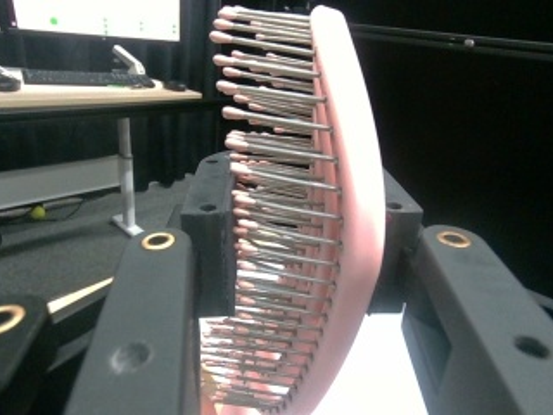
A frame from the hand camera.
Next, the distance between the surface at (x=336, y=130) and the surface at (x=111, y=108). Report lengths in cm. Leave out the unit.
116.3
When you look at this photo, can you tell me which of the two, the surface at (x=486, y=111) or the surface at (x=325, y=376), is positioned farther away from the camera that took it?
surface at (x=486, y=111)
How far are the surface at (x=486, y=111) and the surface at (x=85, y=377) from each other in cm? Leave out the unit.
111.4
Roughly how far is the surface at (x=325, y=376) from the surface at (x=470, y=163) in the actual scene in cm? Leave out the unit.
106.9
Could you estimate how far the surface at (x=336, y=130) is from the camera in cm? Leave out the unit.
7.9
distance camera the surface at (x=185, y=89)
Report lengths in cm. Leave out the unit.
142.4
Can you tell if the surface at (x=111, y=108) is more than 200 cm away from the camera? (yes/no)
No
